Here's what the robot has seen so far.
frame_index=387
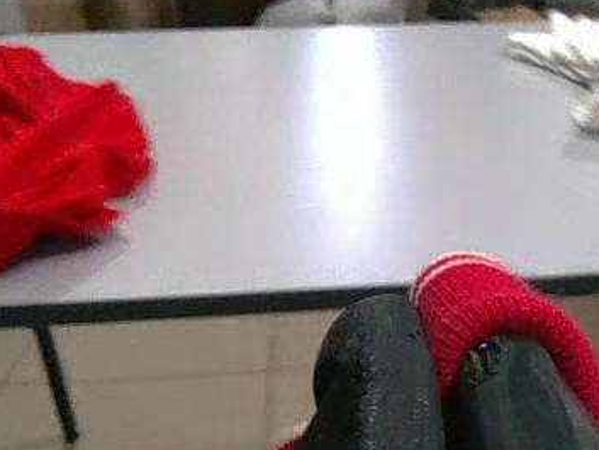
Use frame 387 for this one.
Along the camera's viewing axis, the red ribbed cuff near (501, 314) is 7.6cm out.
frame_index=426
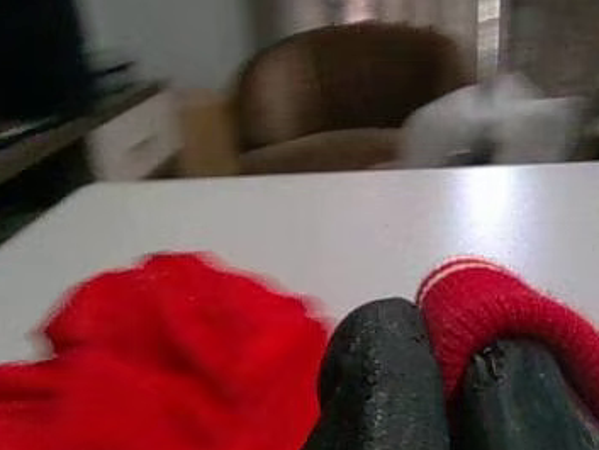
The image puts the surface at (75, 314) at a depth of 47.0cm.
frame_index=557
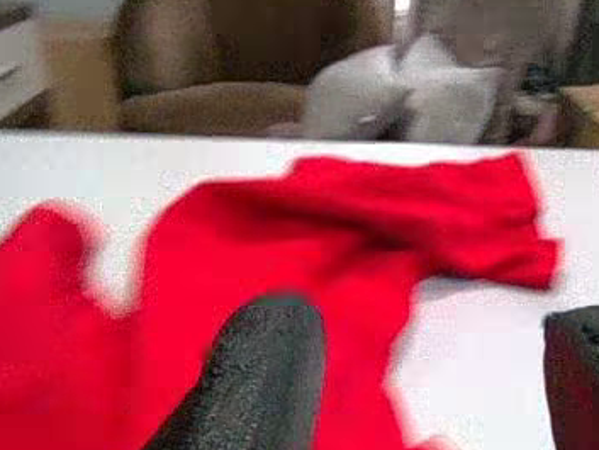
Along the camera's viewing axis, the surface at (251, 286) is 37.7cm out.
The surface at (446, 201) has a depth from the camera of 46.7cm.
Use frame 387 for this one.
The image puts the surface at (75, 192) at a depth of 45.5cm.
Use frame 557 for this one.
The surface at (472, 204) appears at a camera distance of 47.3cm.
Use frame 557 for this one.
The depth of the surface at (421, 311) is 41.0cm.
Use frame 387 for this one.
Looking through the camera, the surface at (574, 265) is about 39.0cm away.
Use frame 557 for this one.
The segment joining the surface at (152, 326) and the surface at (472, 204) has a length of 25.7cm.
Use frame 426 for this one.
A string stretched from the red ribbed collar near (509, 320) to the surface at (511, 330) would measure 0.1cm.
